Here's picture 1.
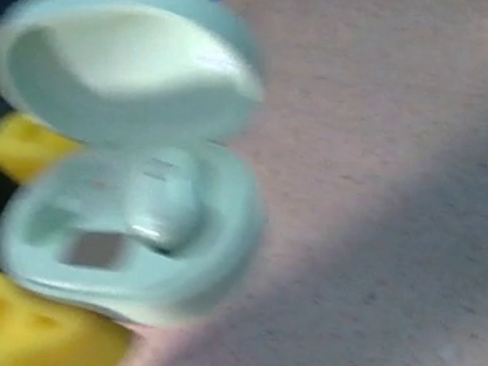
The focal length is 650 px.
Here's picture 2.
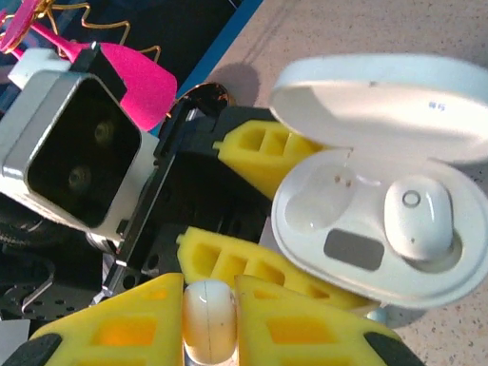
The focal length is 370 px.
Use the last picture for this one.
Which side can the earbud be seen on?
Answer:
right
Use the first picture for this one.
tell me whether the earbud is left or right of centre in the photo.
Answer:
left
